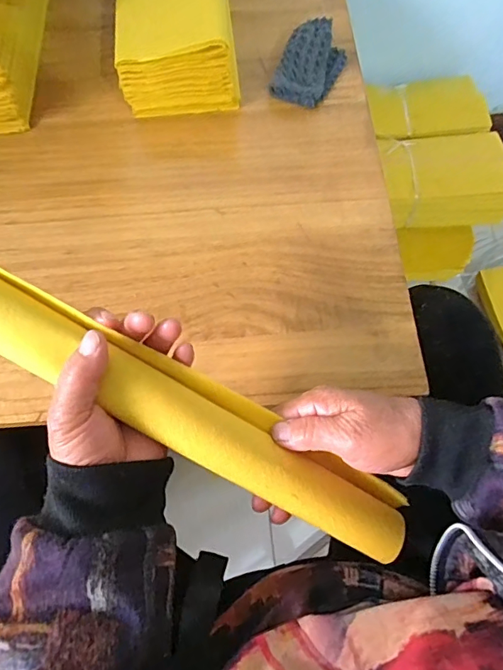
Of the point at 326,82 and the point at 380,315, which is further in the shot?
the point at 326,82

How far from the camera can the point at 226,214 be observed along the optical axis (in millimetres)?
496

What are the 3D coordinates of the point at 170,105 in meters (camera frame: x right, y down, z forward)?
(-0.093, -0.265, 0.538)

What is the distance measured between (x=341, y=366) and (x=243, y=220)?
187 millimetres

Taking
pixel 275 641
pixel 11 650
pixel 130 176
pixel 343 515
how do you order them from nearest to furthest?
pixel 11 650, pixel 275 641, pixel 343 515, pixel 130 176

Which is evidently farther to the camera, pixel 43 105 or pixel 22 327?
pixel 43 105

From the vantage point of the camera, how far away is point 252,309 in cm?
45.3

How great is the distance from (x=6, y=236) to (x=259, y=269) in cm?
27.0

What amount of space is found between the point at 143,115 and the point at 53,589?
49.2 cm

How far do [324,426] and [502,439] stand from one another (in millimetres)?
105

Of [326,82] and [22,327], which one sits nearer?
[22,327]

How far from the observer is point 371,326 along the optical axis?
1.464ft

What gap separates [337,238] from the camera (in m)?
0.482

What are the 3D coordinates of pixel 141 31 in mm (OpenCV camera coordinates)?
(-118, -327, 501)

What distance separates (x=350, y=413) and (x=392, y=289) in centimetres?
20.2

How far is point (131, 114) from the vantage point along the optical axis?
21.56 inches

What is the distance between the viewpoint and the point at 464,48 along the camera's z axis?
0.928m

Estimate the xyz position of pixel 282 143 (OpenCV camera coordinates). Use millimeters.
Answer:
(36, -220, 535)

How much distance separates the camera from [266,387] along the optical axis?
423 millimetres

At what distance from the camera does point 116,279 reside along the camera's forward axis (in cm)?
47.2

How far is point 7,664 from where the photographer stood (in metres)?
0.231

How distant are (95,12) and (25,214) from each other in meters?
0.325

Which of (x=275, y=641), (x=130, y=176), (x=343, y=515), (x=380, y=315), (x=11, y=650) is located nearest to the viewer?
(x=11, y=650)
